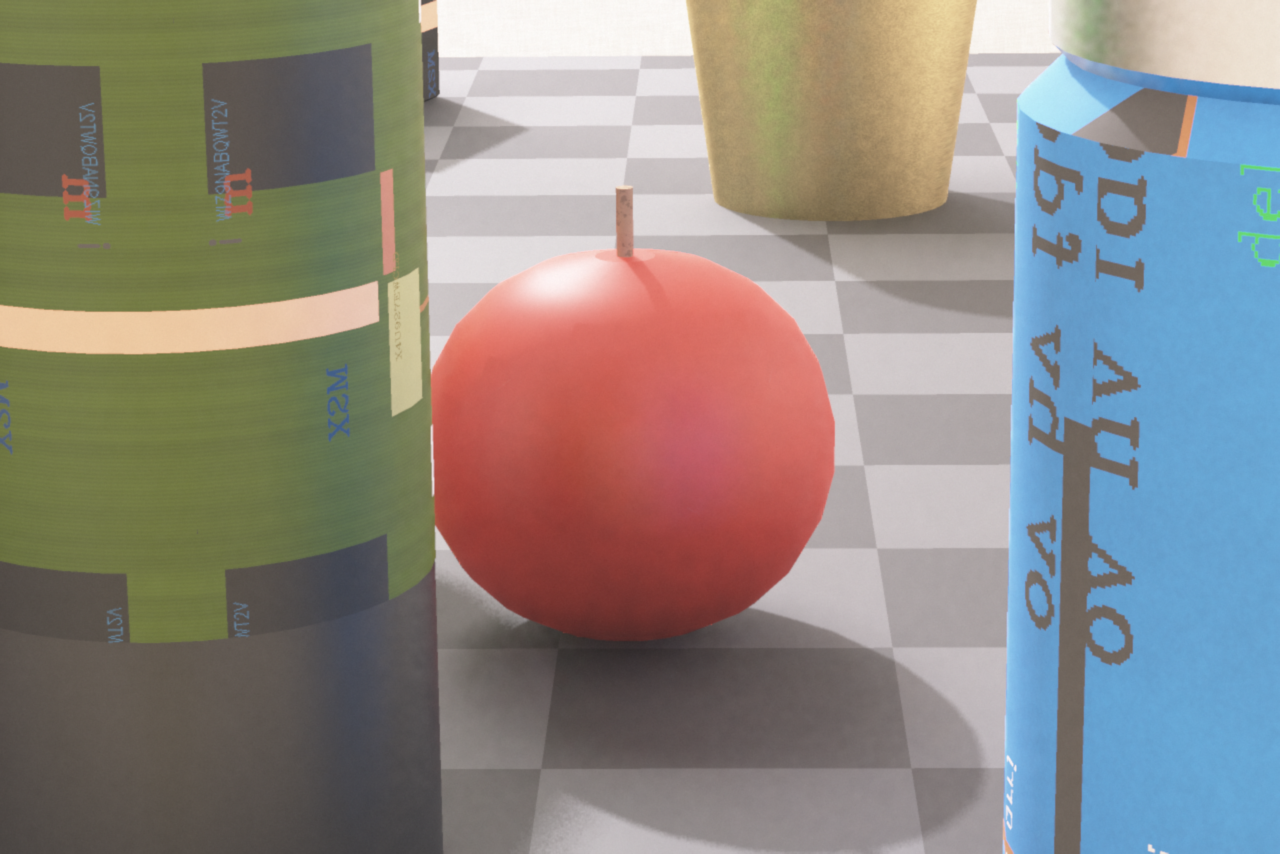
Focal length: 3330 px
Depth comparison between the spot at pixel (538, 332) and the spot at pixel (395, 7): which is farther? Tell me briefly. The spot at pixel (538, 332) is further away.
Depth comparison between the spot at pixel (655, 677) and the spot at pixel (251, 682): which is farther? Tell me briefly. The spot at pixel (655, 677) is further away.
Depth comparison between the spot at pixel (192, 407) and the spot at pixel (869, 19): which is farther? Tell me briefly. The spot at pixel (869, 19) is further away.
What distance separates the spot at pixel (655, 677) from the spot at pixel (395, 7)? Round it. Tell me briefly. Around 0.14 meters.
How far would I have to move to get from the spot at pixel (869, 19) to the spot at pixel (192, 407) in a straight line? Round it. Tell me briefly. Roughly 0.43 meters.
